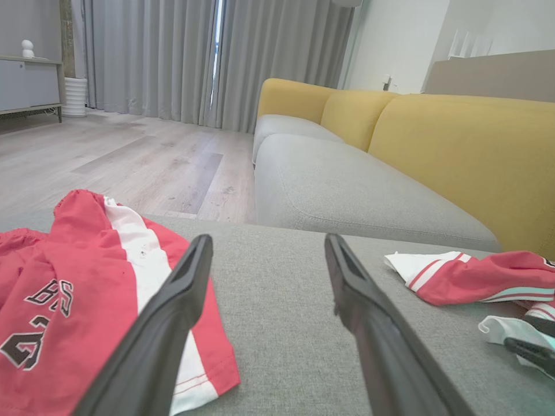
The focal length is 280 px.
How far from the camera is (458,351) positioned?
0.241 m

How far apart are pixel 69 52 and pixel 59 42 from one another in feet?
0.384

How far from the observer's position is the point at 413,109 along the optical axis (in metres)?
1.286

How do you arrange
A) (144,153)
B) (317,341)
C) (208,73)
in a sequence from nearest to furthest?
(317,341)
(144,153)
(208,73)

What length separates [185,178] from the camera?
1648 millimetres

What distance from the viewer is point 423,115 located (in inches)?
47.37

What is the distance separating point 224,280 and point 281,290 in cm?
5.8

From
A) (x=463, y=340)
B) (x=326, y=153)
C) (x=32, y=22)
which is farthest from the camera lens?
(x=32, y=22)

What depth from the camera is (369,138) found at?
1684 mm

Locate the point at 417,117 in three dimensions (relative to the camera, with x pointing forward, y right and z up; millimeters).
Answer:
(1240, 599, 387)

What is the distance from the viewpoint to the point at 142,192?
1.363 metres

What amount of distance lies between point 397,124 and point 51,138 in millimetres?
2207

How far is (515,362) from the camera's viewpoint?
24.0 centimetres

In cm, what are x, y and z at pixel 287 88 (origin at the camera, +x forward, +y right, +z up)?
(266.0, 8.7, 110.2)

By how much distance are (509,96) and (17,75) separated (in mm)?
2830

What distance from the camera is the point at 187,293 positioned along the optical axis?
0.076 meters

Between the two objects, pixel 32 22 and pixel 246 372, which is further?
pixel 32 22

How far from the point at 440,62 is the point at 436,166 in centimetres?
96.4

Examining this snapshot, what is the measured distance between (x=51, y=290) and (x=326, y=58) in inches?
147.40

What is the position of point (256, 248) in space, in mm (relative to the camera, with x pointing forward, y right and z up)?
(350, -25, -51)

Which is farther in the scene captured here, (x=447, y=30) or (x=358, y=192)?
(x=447, y=30)

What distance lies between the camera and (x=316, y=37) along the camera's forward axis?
3.286 m

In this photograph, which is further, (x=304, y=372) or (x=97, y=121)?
(x=97, y=121)
